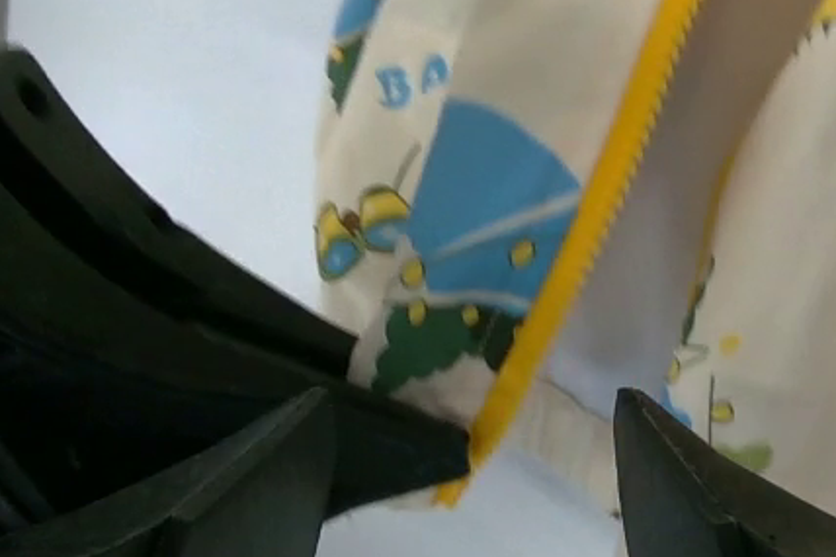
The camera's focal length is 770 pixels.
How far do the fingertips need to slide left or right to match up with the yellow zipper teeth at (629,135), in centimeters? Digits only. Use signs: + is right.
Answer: +3.1
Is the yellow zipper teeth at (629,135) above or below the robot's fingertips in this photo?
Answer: above
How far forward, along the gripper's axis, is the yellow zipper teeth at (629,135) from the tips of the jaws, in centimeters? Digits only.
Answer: 4.5
